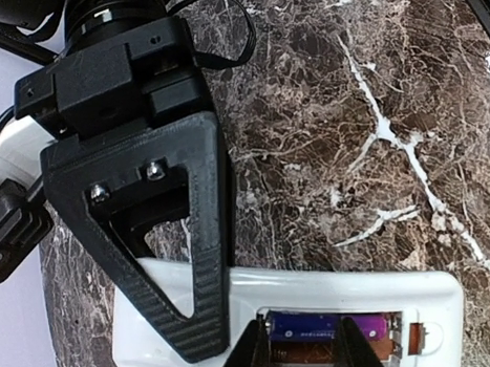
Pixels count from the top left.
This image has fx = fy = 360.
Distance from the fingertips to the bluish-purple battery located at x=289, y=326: 0.4 in.
